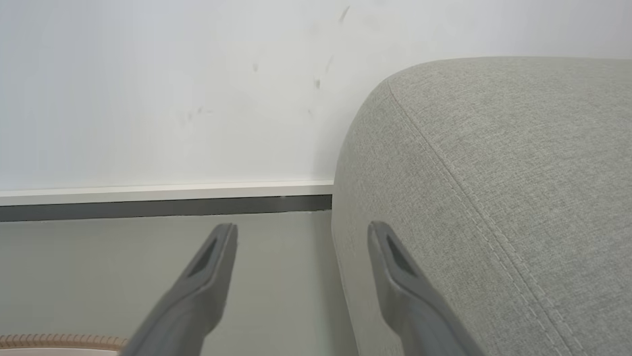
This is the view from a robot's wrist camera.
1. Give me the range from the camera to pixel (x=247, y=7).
Looks like 42.9 cm.
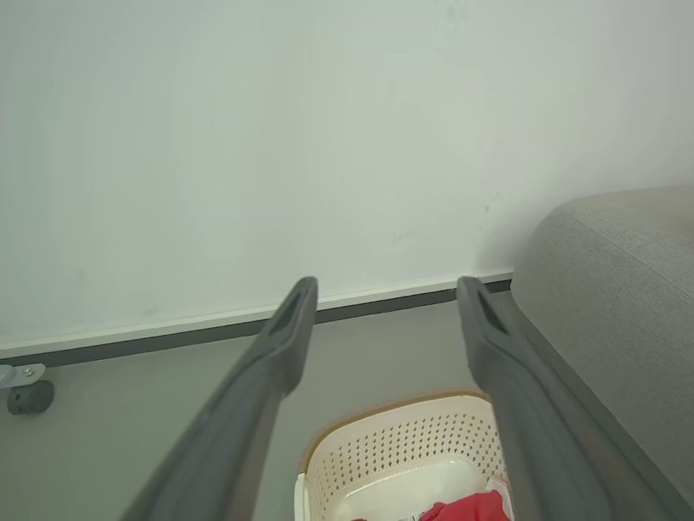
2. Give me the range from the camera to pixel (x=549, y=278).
Looks like 57.1 cm.
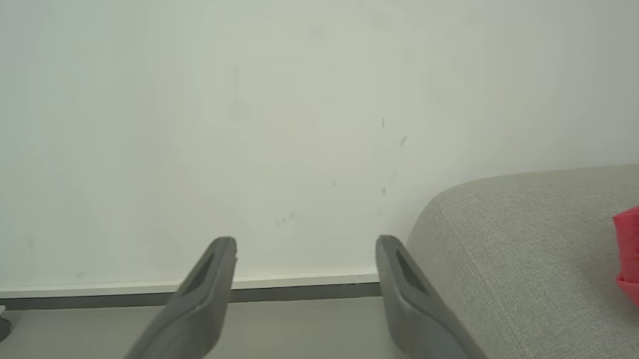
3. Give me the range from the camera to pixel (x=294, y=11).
Looks like 54.2 cm.
